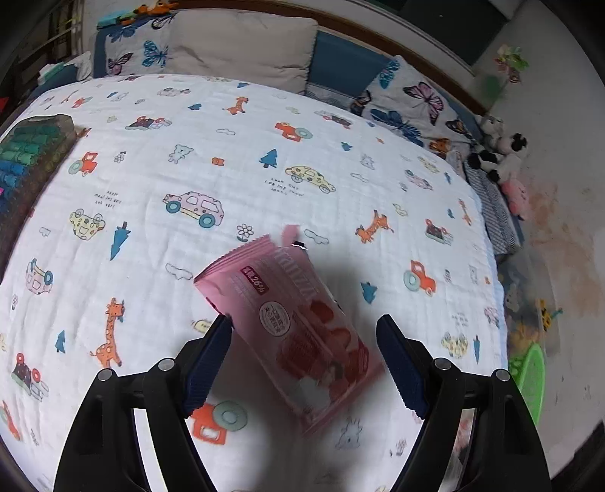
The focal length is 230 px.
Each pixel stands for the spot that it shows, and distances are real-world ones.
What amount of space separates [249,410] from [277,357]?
49 mm

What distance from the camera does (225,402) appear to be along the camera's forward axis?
0.12m

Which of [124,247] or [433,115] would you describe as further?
[433,115]

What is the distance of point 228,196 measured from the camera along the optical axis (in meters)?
0.18

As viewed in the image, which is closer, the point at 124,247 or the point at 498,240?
the point at 124,247

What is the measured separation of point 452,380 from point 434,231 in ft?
0.77

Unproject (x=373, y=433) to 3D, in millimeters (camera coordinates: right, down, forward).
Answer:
(55, 135, 135)

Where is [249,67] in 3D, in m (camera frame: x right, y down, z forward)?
(-0.191, -0.696, 0.625)

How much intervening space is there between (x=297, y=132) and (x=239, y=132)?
0.07 metres

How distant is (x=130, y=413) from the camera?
0.173 ft

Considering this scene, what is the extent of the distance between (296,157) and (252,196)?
7.6 cm

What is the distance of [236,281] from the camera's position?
12.7 cm

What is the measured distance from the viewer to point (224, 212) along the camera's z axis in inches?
6.91

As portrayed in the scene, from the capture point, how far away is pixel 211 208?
0.17 meters

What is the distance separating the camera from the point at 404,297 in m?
0.20

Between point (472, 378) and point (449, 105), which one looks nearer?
point (472, 378)

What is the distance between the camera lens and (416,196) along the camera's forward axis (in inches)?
10.67

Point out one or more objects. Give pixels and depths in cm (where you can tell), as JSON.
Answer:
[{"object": "pink snack wrapper", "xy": [290, 321], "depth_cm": 12.7}, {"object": "dark patterned box", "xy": [30, 159]}]
